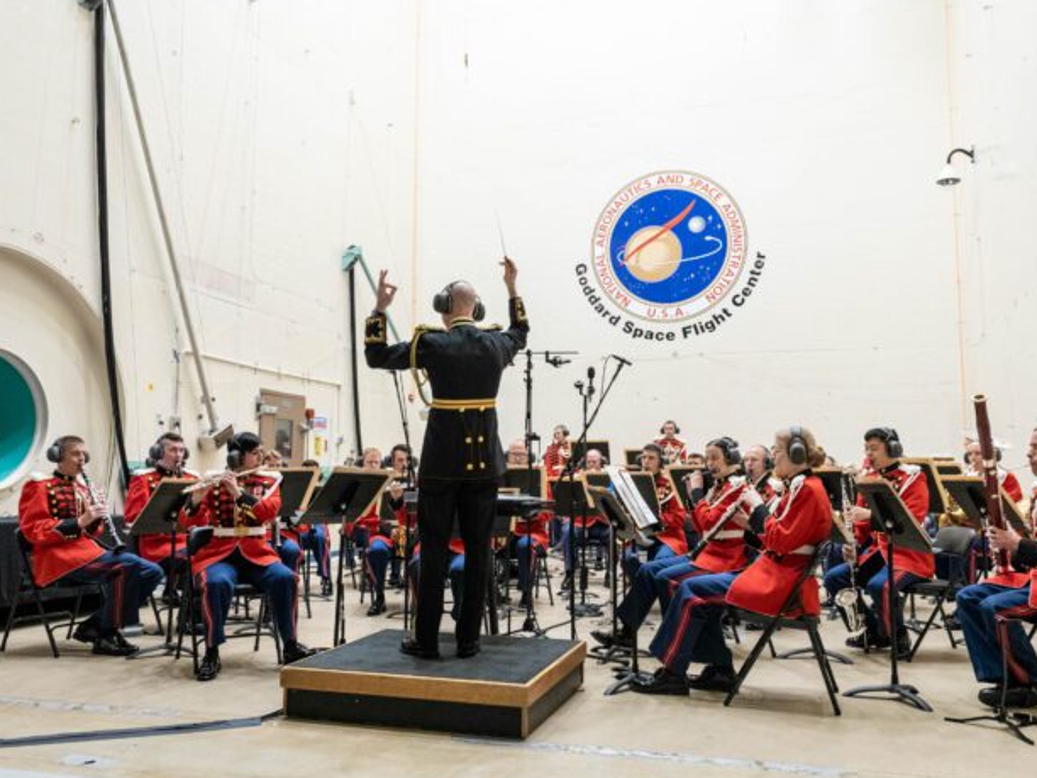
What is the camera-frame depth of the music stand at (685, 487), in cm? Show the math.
Opposite edges: (677, 465), (692, 508)
True size across the line of sight ≈ 34.4 cm
Apparent size = √((692 - 677)² + (508 - 465)²) = 46 px
Focal length ≈ 860 px
Depth = focal length × true size / apparent size = 860 × 34.4 / 46 = 643.1 cm
